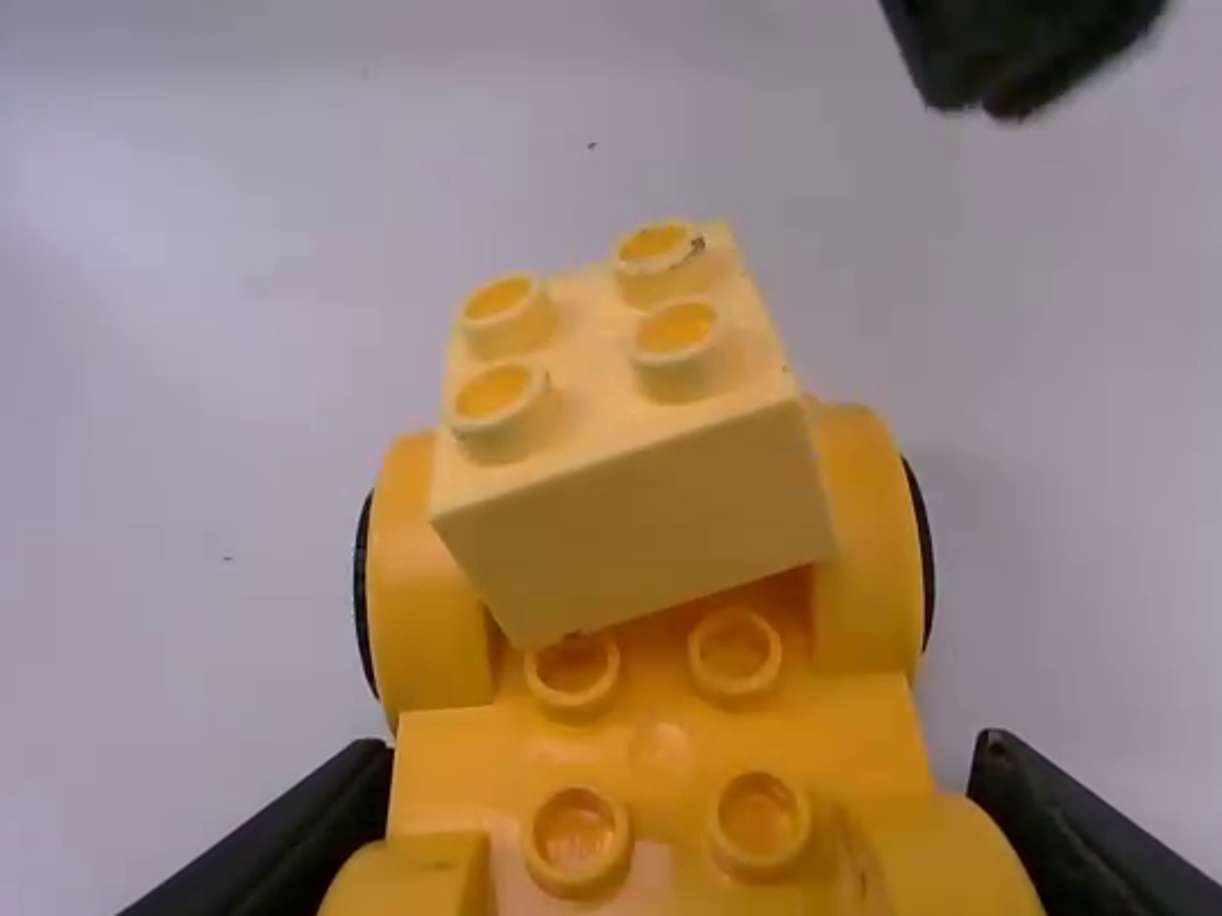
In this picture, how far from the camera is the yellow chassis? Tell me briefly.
About 8 centimetres from the camera.
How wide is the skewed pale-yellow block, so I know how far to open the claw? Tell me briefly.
Probably around 3 centimetres.
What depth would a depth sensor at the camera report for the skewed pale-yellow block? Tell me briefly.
Maybe 8 centimetres.
